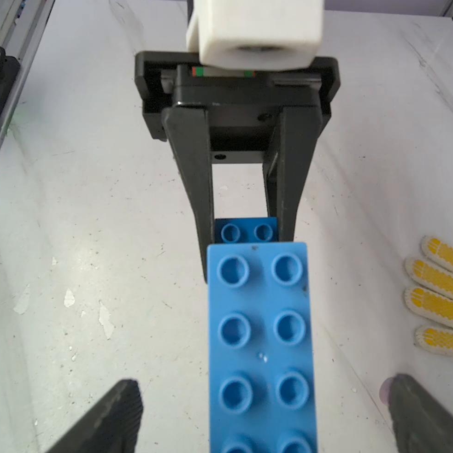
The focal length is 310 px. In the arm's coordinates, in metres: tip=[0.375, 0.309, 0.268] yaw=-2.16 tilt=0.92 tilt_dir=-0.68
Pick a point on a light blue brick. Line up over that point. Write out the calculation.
Light blue brick: at (262, 358)
Spot straight below the gripper: (263, 395)
Offset right in the image ≈ -0.001 m
Offset up in the image ≈ 0.009 m
Image right, in the arm's axes = (cos(yaw), sin(yaw)) = (cos(-2.16), sin(-2.16)) = (-0.556, -0.831)
Image up, in the arm's axes = (-sin(yaw), cos(yaw)) = (0.831, -0.556)
Move = offset right * image right + offset up * image up = -0.001 * (-0.556, -0.831) + 0.009 * (0.831, -0.556) = (0.008, -0.004) m
New position = tip + move = (0.375, 0.309) + (0.008, -0.004) = (0.383, 0.305) m
Distance to move = sqrt(0.008^2 + (-0.004)^2) = 0.009 m
Lined up before moving (within 0.02 m)? 0.009 < 0.02, so yes
